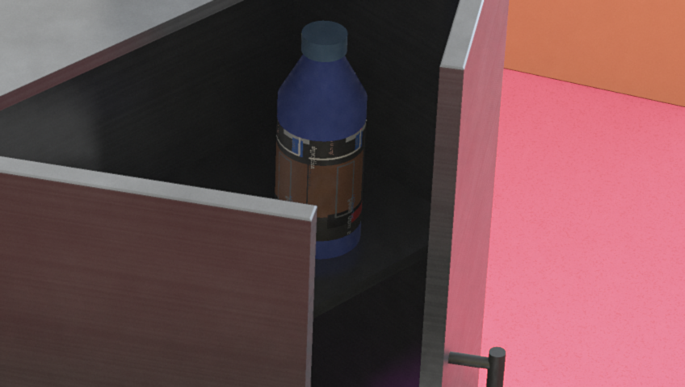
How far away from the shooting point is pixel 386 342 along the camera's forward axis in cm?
212.7

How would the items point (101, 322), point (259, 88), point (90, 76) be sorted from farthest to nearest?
point (259, 88), point (90, 76), point (101, 322)

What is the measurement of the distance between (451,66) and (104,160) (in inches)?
15.70

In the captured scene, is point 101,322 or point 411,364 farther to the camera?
point 411,364

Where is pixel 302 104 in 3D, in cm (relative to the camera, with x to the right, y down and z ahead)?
(-2.6, -5.9, 189.9)

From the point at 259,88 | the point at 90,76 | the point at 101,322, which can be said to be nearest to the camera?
the point at 101,322

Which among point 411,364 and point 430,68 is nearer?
point 430,68

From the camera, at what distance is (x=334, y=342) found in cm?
217.8

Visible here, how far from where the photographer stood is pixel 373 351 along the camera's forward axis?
7.032ft

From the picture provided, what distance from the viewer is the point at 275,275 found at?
1.558 meters

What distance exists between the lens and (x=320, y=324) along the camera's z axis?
2182mm

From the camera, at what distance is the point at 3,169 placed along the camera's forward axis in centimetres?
155.9

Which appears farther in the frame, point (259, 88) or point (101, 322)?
point (259, 88)

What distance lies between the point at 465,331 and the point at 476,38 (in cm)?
27.8

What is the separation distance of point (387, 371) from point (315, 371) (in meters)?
0.090

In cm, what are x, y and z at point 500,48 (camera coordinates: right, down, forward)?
(10.2, -9.4, 187.9)

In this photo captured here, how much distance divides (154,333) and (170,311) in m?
0.019

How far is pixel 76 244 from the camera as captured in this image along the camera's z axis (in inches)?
62.05

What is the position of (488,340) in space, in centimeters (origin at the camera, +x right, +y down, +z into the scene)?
(16.7, 16.9, 332.5)

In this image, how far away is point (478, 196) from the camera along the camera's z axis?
1.869 m

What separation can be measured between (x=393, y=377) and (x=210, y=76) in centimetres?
27.8

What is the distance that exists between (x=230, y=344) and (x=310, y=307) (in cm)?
5.2

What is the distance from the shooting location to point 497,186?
3.575 m
